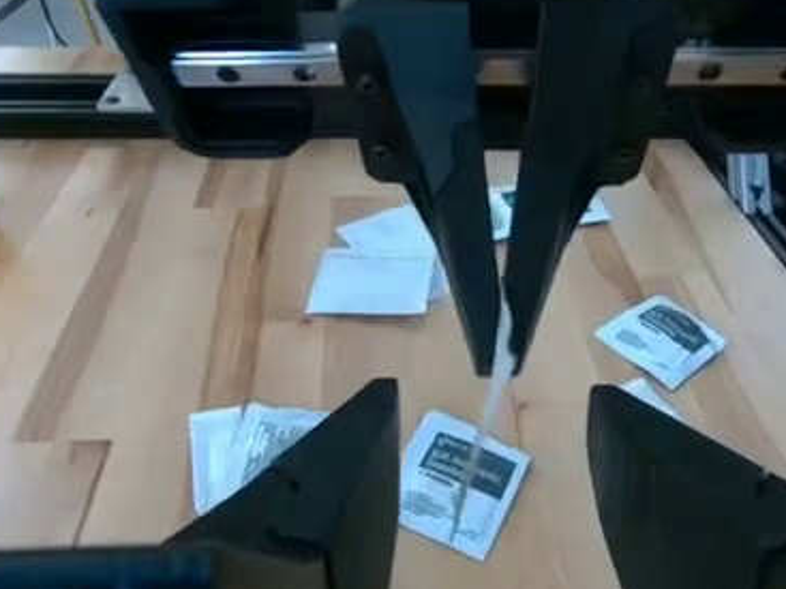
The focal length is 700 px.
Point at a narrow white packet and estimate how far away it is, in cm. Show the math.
Location: (654, 335)
Opposite edges: (625, 313), (701, 366)
Apparent size = sqrt((701 - 625)^2 + (366 - 313)^2) = 93 px
True size: about 4.7 cm
Depth = focal length * true size / apparent size = 700 * 4.7 / 93 = 35.4 cm
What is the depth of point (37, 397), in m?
0.309
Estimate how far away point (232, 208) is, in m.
0.436
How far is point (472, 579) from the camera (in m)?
0.253
